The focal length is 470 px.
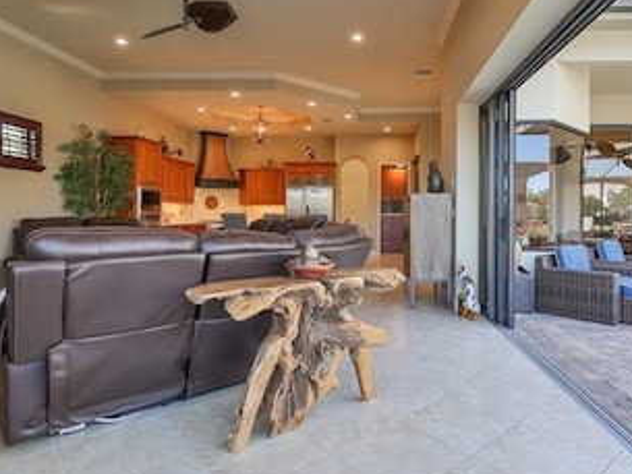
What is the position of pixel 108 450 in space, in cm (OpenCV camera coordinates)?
(-92, 96, 230)

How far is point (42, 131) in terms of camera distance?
6346 mm

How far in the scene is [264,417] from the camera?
256 cm

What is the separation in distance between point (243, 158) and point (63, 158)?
16.7 ft

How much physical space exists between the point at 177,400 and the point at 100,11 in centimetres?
428

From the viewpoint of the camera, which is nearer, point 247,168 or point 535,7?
point 535,7

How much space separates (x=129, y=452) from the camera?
2.27 metres

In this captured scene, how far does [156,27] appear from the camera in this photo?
5.51 meters

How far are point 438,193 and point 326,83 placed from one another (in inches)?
127

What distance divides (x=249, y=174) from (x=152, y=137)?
2.72 m

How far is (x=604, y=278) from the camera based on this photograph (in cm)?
446

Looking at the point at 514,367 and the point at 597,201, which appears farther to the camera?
the point at 597,201

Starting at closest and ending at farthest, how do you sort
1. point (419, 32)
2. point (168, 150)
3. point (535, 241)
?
point (419, 32) → point (535, 241) → point (168, 150)

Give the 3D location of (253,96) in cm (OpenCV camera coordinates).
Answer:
(-93, -228, 754)

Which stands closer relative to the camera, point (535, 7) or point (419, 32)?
point (535, 7)

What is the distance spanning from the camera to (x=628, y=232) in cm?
810

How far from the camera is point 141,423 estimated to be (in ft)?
8.45

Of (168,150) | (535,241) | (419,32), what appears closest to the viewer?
(419,32)

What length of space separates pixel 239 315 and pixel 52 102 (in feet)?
18.8

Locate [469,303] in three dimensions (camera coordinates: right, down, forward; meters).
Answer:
(1.62, 0.67, 4.74)

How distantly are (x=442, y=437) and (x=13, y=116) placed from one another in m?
5.95

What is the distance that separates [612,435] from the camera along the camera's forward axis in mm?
2205

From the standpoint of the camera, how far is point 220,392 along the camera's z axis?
9.71 feet
